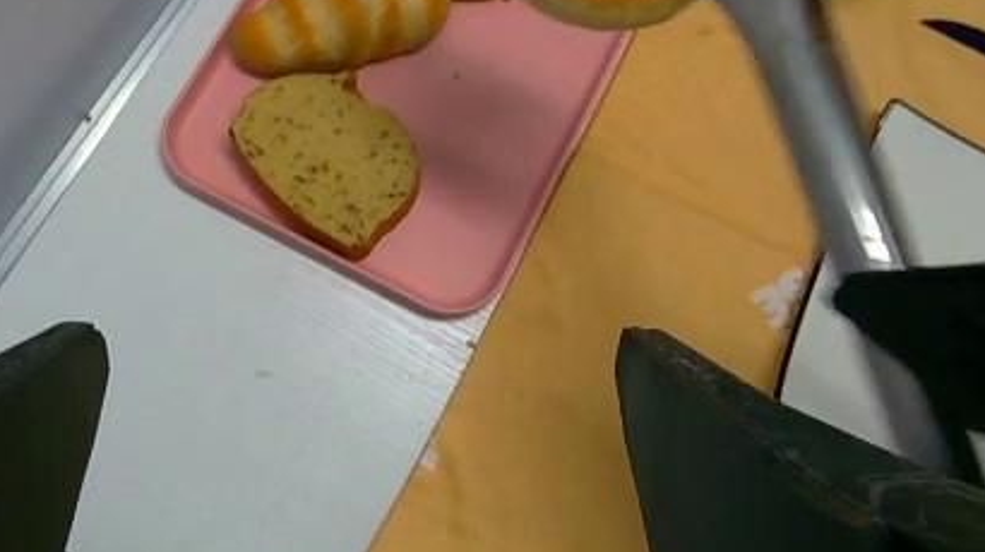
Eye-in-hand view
Q1. so is the cloth placemat at (625, 306) left of the tool tip or what
True or false?
A1. false

Q2. how much left or right till im lined up with the flat plastic tray at (517, 138)
Reply in plain English.
A2. Something like 0.080 m to the right.

Q3. After a 0.1 m push forward along its pointing axis, is the end effector still shy of the cut slice at (325, 157)? True or false?
A3. true

Q4. is the oval roll at (342, 18) on the gripper's right side
True or false?
A4. false

Q5. Determine if the cut slice at (325, 157) is positioned left of the end effector. True or false?
A5. true

